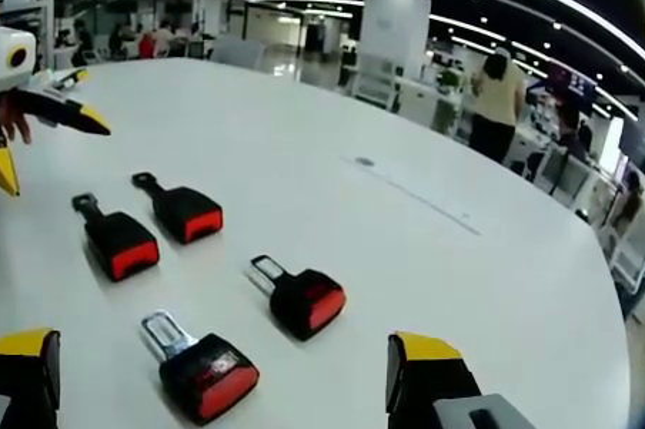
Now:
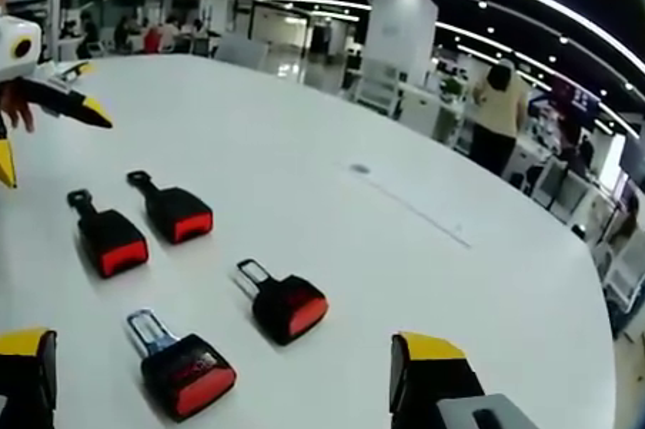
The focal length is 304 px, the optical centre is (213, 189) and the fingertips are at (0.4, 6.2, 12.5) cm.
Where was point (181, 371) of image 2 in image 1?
[202, 373]
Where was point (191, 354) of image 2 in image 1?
[212, 355]
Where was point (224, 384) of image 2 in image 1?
[247, 383]
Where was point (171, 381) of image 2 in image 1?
[193, 384]
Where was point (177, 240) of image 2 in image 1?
[187, 239]
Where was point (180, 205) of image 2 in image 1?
[188, 205]
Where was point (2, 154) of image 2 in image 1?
[2, 162]
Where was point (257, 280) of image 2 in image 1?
[272, 275]
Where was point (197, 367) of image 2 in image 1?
[219, 368]
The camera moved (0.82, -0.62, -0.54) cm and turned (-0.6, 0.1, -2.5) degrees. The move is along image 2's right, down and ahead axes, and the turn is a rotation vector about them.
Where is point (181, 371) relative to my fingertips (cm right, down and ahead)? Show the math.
Same point in image 1: (202, 373)
Lens distortion: too large to triangulate
Depth ≈ 16.3 cm
Right of the camera ≈ -2.0 cm
Down from the camera ≈ 11.3 cm
Offset = (right, down, depth) - fingertips = (-2.0, 11.3, 16.3) - (0.4, 6.2, 12.5) = (-2.4, 5.1, 3.8) cm
Between the fingers? no
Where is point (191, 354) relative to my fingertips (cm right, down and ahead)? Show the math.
Same point in image 1: (212, 355)
Lens distortion: too large to triangulate
Depth ≈ 17.5 cm
Right of the camera ≈ -1.4 cm
Down from the camera ≈ 10.7 cm
Offset = (right, down, depth) - fingertips = (-1.4, 10.7, 17.5) - (0.4, 6.2, 12.5) = (-1.8, 4.5, 5.0) cm
Between the fingers? no
